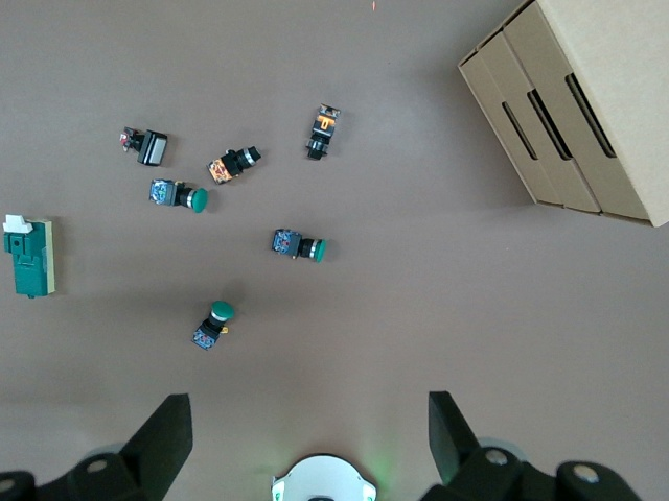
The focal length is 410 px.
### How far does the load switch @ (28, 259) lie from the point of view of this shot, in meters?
0.620 m

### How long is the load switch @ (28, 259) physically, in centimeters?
12.5 cm

